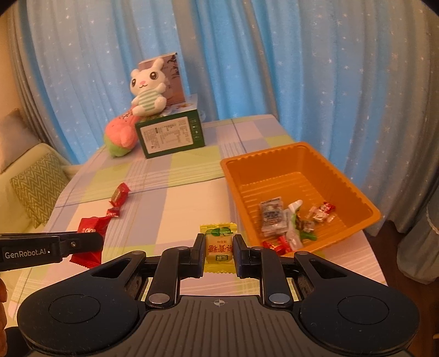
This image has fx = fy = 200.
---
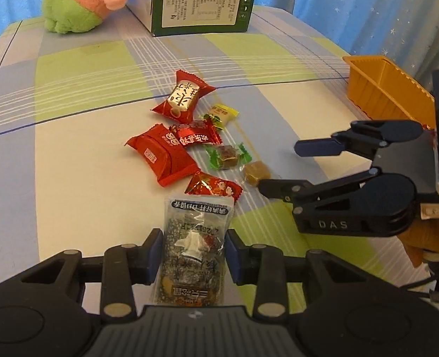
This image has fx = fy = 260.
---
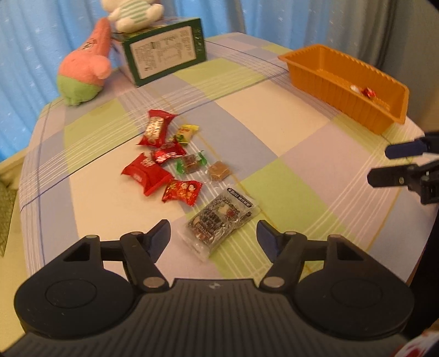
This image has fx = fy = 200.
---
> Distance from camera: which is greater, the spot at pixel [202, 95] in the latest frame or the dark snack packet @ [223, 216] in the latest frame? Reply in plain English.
Of the spot at pixel [202, 95] in the latest frame and the dark snack packet @ [223, 216] in the latest frame, the camera is farther from the spot at pixel [202, 95] in the latest frame.
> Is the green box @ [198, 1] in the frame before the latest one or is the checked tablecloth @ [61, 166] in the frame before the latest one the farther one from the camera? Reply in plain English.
Of the green box @ [198, 1] in the frame before the latest one and the checked tablecloth @ [61, 166] in the frame before the latest one, the one farther from the camera is the green box.
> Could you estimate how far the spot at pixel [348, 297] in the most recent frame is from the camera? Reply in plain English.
The spot at pixel [348, 297] in the most recent frame is at a depth of 4.5 cm.
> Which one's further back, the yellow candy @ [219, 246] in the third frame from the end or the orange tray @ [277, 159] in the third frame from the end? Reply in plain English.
As for the yellow candy @ [219, 246] in the third frame from the end and the orange tray @ [277, 159] in the third frame from the end, the farther away is the orange tray.
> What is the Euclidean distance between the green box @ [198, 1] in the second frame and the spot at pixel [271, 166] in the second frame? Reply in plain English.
The real-world distance between the green box @ [198, 1] in the second frame and the spot at pixel [271, 166] in the second frame is approximately 32.9 cm.
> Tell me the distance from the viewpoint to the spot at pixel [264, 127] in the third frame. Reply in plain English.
The spot at pixel [264, 127] in the third frame sits 31.7 cm from the camera.
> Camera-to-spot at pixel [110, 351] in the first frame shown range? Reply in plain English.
Along the camera's viewing axis, the spot at pixel [110, 351] in the first frame shown is 3.3 cm out.
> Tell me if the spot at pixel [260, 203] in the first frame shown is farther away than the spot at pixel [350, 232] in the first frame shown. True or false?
True.
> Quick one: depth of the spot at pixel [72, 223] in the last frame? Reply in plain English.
The depth of the spot at pixel [72, 223] in the last frame is 23.5 cm.
